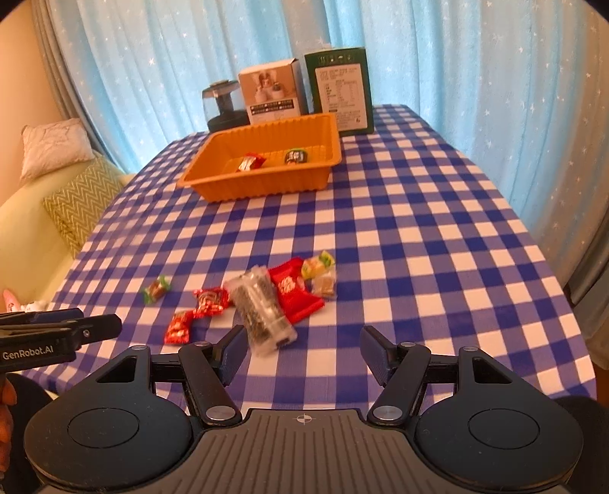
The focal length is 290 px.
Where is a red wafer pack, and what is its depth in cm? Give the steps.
Location: (295, 295)
Edges: (282, 263), (308, 316)
Size in pixels = sqrt((308 - 282)^2 + (316 - 263)^2) = 59 px
Actual size ≈ 6.4 cm
Distance from the camera = focal length * actual size / size in pixels = 290 * 6.4 / 59 = 31.5 cm
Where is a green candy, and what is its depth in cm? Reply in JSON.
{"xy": [295, 156], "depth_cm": 50.9}
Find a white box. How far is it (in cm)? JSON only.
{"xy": [272, 91], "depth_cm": 59.5}
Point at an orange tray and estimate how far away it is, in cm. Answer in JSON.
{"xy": [263, 186], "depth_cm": 44.8}
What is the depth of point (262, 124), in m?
0.543
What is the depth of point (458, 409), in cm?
5.3
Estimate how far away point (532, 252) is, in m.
0.282
